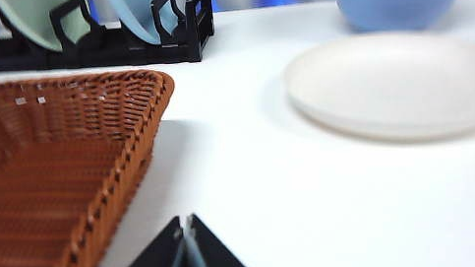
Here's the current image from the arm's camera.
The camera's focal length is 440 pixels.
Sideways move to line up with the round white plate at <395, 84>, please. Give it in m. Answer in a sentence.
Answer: The side-to-side move that centers the gripper on the round white plate at <395, 84> is 0.203 metres to the right.
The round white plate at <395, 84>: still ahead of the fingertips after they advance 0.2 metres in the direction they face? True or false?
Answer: true
